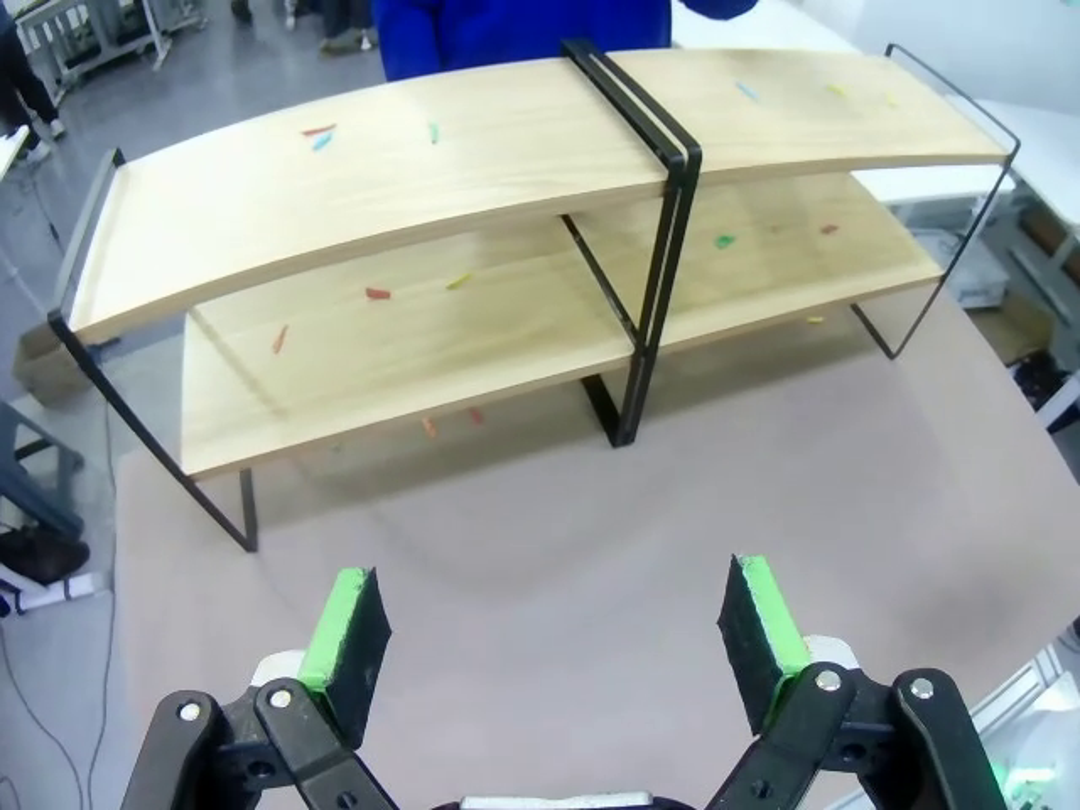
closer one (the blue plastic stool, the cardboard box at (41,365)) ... The blue plastic stool.
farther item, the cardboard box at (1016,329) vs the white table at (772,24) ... The cardboard box.
